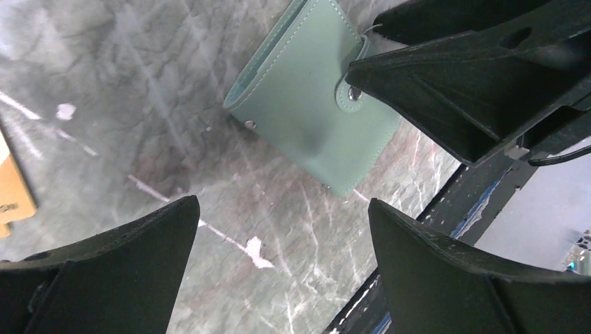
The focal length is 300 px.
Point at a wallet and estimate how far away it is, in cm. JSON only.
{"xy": [327, 124], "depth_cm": 17.6}
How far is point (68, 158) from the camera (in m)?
0.131
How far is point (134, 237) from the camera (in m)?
0.091
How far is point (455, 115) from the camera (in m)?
0.146
